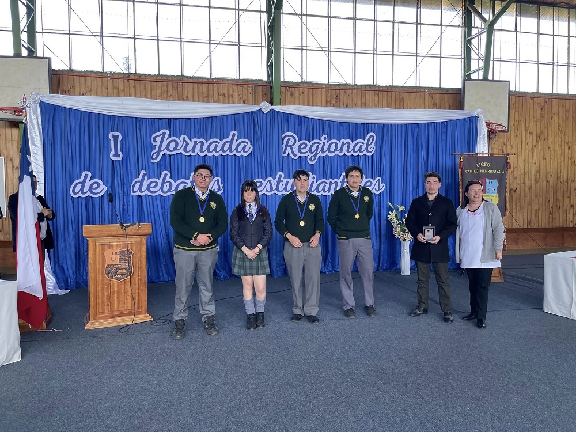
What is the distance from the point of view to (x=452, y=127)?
662 cm

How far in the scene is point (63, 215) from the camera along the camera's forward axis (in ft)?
17.3

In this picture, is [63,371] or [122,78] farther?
[122,78]

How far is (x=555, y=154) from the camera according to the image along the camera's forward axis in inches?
329

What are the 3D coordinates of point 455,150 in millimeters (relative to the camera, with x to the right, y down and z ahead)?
(2806, -1102, 6660)

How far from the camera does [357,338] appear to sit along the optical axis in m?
3.38

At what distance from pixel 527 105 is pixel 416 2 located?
3.13 m

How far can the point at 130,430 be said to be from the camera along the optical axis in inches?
80.1

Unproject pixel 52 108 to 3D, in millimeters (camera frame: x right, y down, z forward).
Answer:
(-3089, -1407, 5219)

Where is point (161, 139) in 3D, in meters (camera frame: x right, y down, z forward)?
(-1.80, -1.09, 5.67)

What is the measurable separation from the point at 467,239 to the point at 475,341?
93 cm

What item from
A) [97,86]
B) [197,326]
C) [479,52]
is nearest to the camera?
[197,326]

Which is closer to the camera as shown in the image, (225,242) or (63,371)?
(63,371)

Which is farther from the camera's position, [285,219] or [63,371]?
[285,219]

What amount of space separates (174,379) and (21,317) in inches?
69.5

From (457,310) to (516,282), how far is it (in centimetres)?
195

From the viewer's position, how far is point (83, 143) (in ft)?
17.6

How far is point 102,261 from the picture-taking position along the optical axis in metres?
3.72

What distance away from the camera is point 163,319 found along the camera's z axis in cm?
392

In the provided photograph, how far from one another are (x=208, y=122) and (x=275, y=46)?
212cm

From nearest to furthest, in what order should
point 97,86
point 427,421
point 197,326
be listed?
1. point 427,421
2. point 197,326
3. point 97,86

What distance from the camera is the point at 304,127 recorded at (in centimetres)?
623

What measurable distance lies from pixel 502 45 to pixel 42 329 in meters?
9.50
